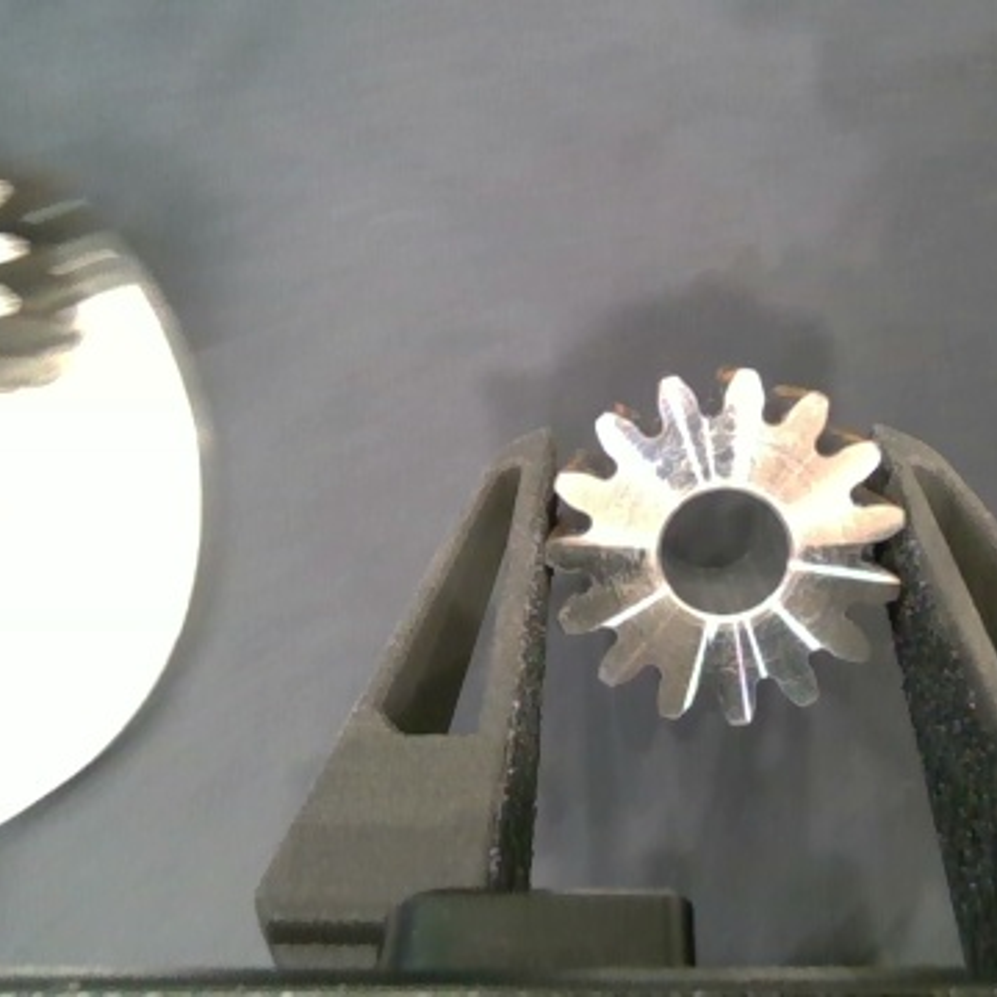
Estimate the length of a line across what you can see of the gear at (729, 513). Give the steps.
Real size: about 3.6 cm
Endpoints: (710, 679), (747, 371)
Size in the image = sqrt((747 - 710)^2 + (679 - 371)^2) = 310 px
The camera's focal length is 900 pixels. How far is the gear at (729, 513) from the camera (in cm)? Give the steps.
Distance = focal length * real size / size in the image = 900 * 3.6 / 310 = 10.5 cm
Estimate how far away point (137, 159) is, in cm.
15.8
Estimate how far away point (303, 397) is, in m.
0.162
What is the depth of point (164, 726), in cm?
17.2
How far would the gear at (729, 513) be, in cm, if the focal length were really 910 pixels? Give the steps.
Distance = focal length * real size / size in the image = 910 * 3.6 / 310 = 10.6 cm
